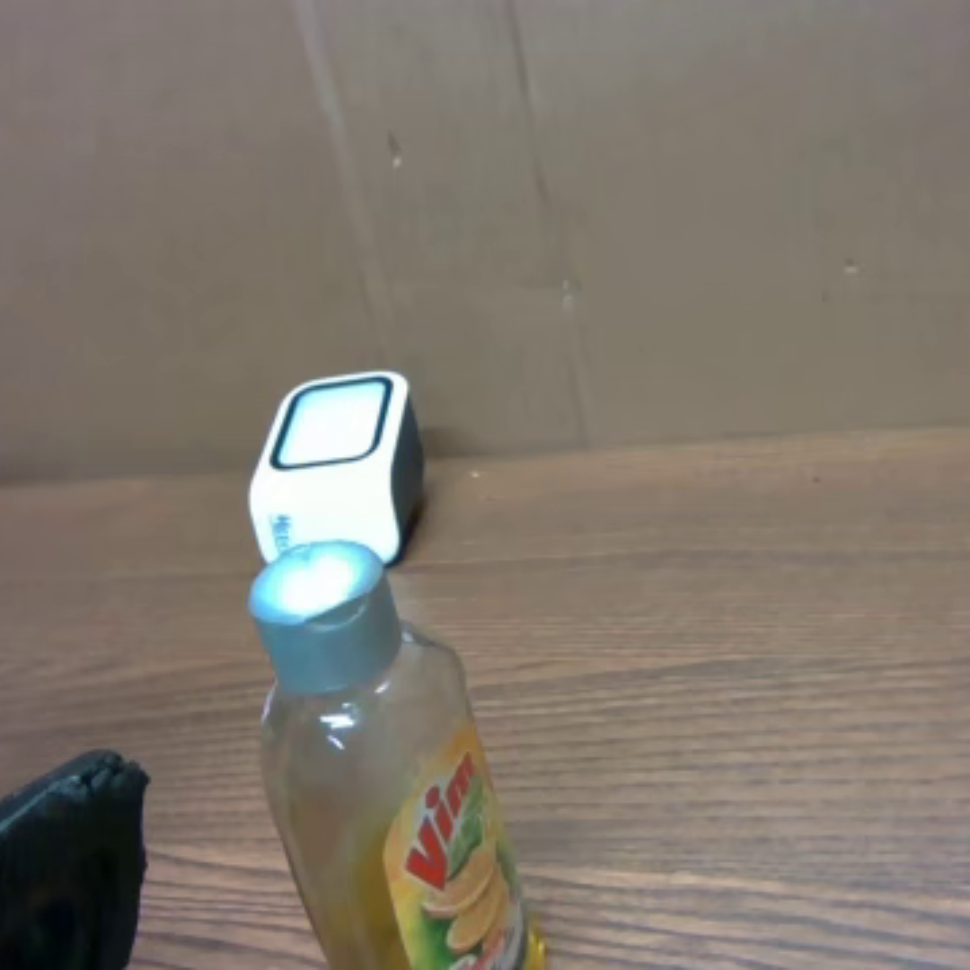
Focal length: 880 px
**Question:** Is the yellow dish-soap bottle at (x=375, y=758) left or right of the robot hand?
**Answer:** Left

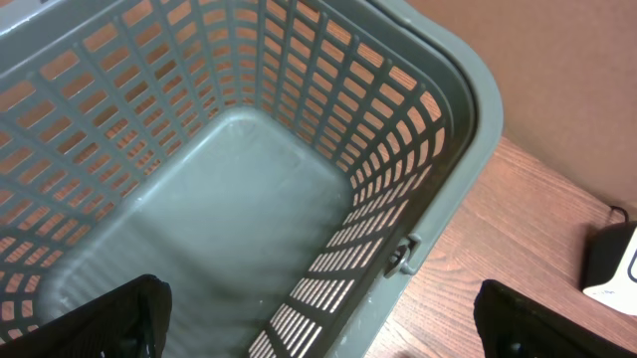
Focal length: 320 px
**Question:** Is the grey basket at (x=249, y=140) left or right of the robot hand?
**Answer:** Left

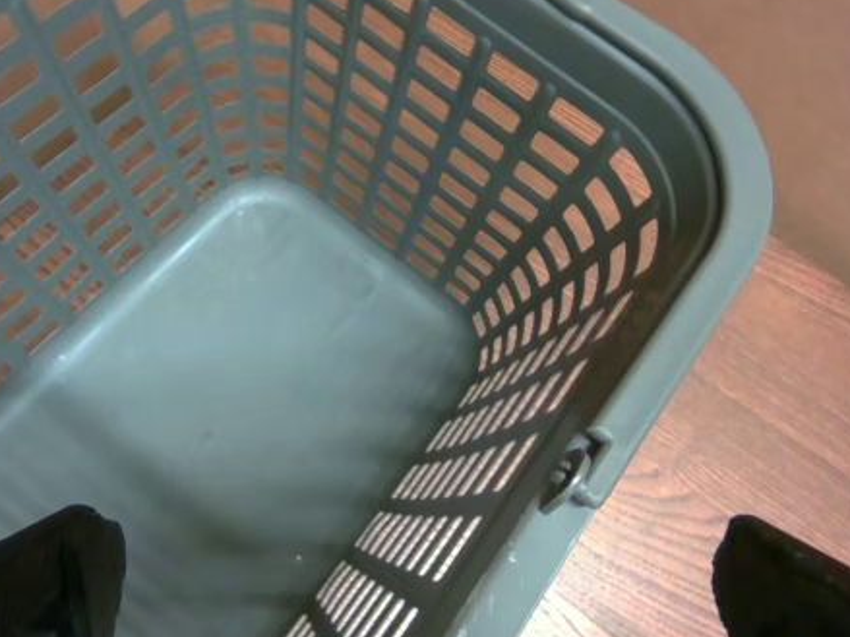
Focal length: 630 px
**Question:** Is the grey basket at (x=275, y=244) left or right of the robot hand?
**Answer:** Left

